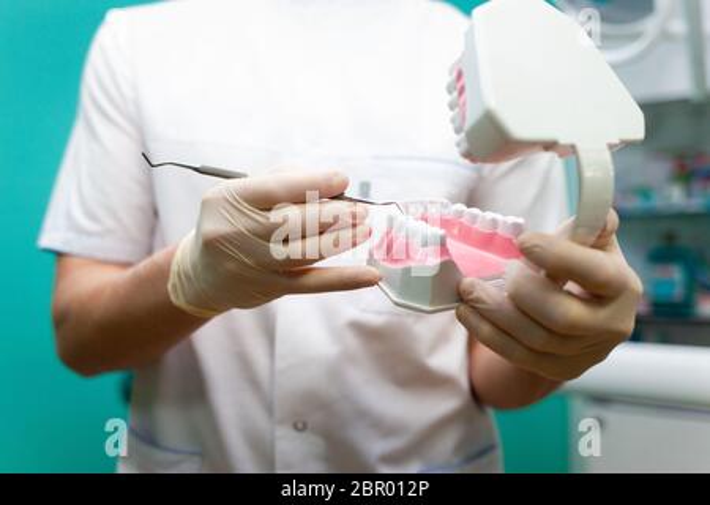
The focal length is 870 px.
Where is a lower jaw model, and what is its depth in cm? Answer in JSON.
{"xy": [442, 253], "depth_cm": 66.8}
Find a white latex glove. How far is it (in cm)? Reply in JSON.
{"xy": [264, 243], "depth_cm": 68.6}
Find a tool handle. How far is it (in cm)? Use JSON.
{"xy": [220, 172], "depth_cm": 69.2}
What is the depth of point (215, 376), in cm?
90.3
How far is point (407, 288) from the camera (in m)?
0.677
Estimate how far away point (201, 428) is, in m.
0.922
